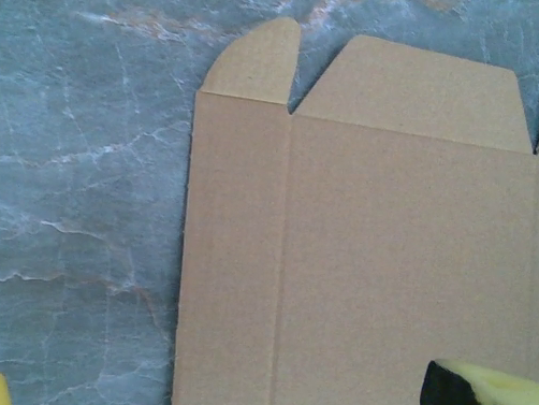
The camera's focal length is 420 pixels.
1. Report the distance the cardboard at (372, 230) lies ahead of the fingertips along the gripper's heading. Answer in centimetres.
About 10.6 cm, forward only.
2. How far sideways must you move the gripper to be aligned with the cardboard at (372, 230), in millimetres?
Should be 73 mm to the right.
